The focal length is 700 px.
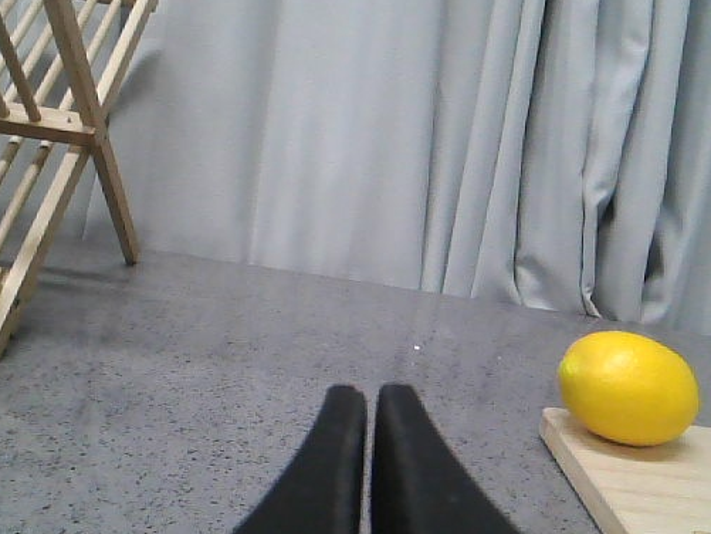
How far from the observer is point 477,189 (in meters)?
0.753

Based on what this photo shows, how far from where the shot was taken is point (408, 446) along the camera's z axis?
93 millimetres

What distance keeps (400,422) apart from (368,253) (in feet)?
2.227

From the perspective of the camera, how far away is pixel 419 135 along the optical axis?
75.0cm

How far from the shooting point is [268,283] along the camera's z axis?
2.347ft

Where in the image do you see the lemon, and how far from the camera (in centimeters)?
(627, 387), 38.8 centimeters

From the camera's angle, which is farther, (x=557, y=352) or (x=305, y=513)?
(x=557, y=352)

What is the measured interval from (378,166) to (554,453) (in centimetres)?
40.6

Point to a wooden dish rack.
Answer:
(3, 137)

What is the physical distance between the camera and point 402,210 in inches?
30.12

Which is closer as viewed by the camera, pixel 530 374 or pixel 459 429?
pixel 459 429

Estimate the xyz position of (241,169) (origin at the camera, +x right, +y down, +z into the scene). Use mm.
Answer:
(-124, -106, 764)

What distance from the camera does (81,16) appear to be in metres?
0.642

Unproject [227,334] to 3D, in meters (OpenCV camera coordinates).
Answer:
(-0.100, 0.052, 0.553)

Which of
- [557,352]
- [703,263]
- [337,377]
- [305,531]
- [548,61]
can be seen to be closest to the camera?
[305,531]

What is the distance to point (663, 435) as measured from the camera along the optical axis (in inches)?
15.68

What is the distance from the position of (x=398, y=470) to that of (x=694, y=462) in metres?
0.387

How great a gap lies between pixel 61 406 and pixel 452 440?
8.89 inches

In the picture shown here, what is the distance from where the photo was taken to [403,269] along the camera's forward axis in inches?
30.78
